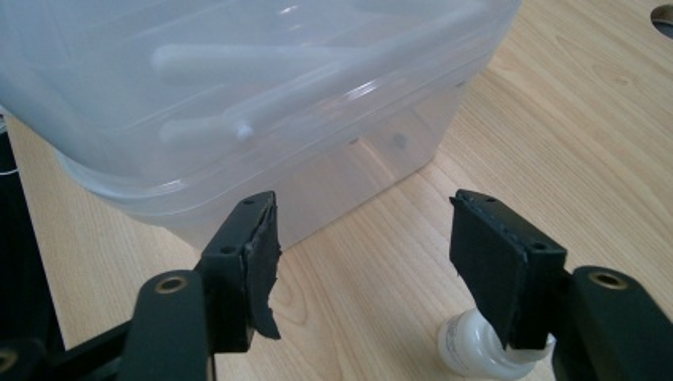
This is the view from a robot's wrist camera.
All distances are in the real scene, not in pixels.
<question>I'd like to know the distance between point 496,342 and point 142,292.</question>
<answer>about 12.6 cm</answer>
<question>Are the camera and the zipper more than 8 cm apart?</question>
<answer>not visible</answer>
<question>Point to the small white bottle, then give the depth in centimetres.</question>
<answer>478,351, 13.8 cm</answer>
